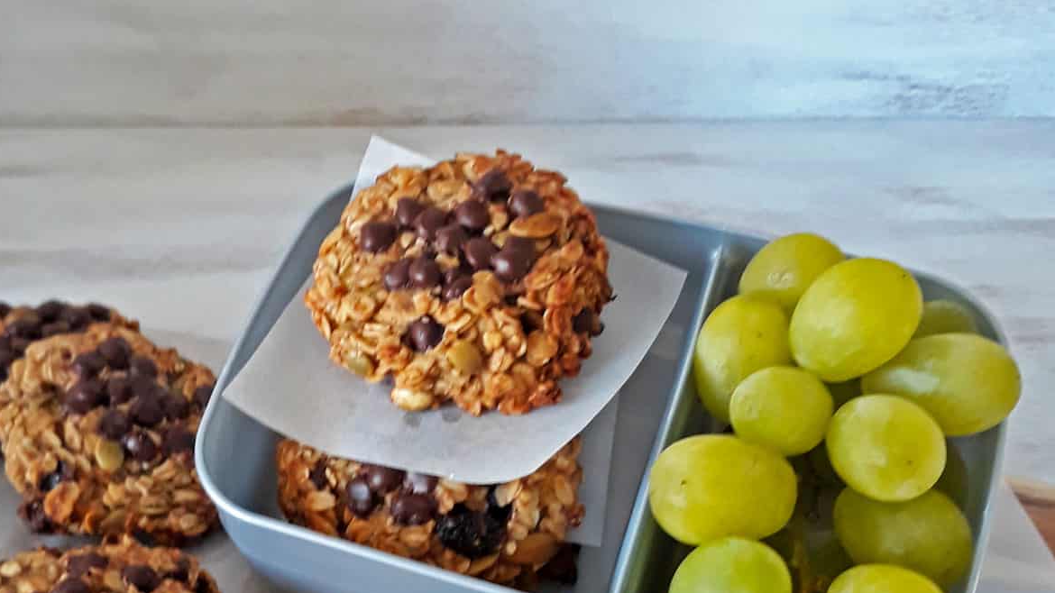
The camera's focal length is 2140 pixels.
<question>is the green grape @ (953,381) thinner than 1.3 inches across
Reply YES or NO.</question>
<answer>YES</answer>
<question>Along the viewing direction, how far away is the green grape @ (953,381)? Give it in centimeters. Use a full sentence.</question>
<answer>The range from the camera to the green grape @ (953,381) is 44.7 centimeters.</answer>
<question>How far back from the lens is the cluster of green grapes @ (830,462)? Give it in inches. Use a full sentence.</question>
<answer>Measured from the camera, the cluster of green grapes @ (830,462) is 18.1 inches away.</answer>
